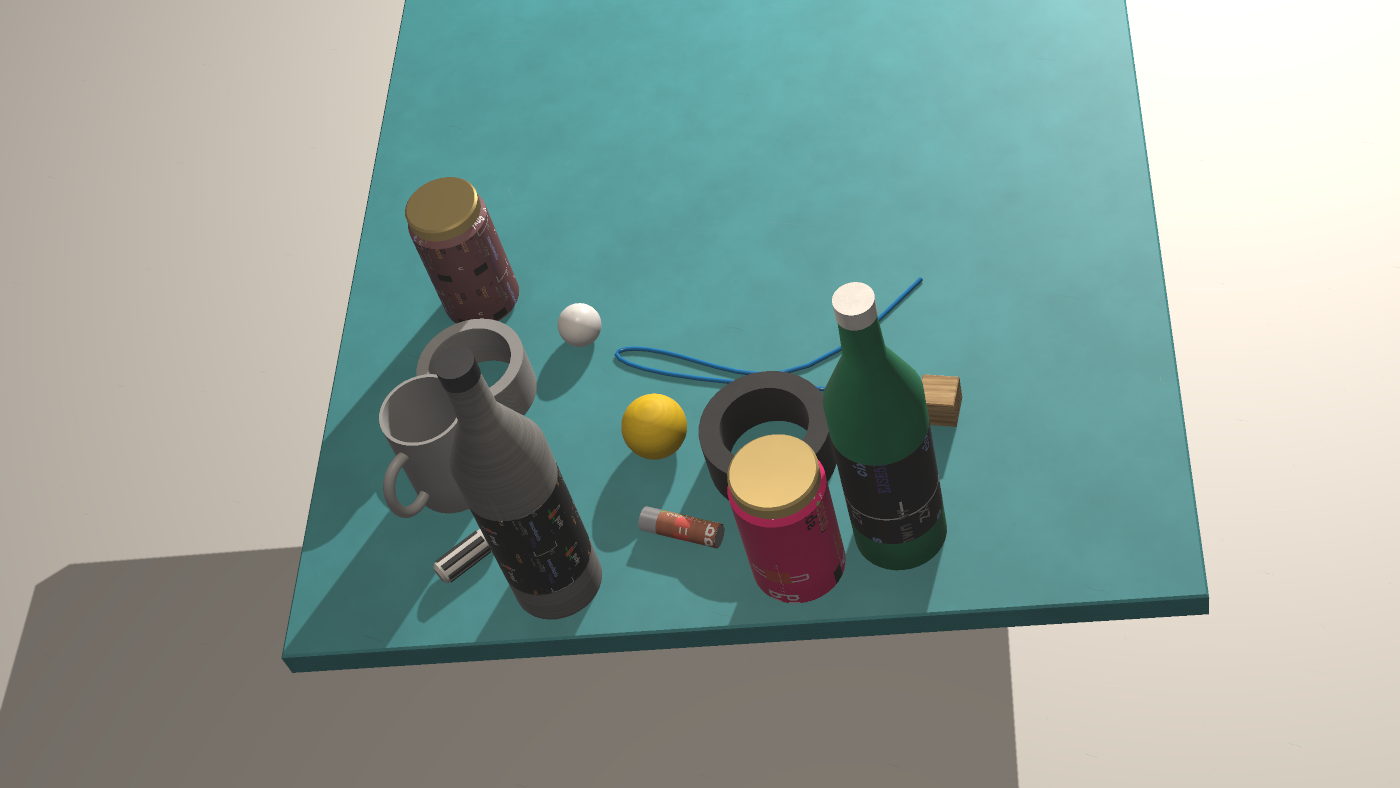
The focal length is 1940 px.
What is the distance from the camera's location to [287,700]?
2519 mm

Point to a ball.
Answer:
[579,325]

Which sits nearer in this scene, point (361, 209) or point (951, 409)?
point (951, 409)

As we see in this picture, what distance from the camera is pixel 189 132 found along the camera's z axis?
3.228 metres

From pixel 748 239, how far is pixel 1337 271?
1.135m

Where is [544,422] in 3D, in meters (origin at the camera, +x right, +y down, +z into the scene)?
(-0.139, 0.025, 1.730)

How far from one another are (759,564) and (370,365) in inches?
18.88

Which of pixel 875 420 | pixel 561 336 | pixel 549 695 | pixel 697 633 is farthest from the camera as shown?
pixel 549 695

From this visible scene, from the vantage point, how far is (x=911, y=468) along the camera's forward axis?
146.4 cm

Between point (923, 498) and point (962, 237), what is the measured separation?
0.351 m

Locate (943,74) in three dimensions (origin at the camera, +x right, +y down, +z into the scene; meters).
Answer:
(0.238, -0.312, 1.894)

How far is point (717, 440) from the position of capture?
1.621 metres

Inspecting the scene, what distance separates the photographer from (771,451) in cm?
149.0

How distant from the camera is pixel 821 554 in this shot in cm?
152.0

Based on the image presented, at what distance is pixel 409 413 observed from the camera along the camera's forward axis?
1.676m

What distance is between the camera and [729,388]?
1651 mm

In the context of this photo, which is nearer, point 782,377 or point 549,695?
point 782,377

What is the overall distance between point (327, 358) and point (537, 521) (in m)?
1.440
